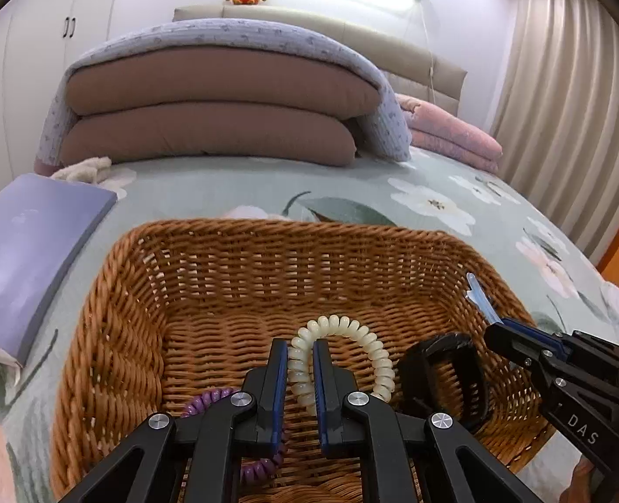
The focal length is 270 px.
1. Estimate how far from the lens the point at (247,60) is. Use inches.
around 15.1 inches
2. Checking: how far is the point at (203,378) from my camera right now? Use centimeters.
around 13.6 centimeters
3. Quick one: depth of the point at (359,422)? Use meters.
around 0.070 meters
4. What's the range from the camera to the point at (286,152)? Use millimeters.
around 490 millimeters
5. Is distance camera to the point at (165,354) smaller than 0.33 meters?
yes
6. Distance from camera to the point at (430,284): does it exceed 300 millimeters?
no
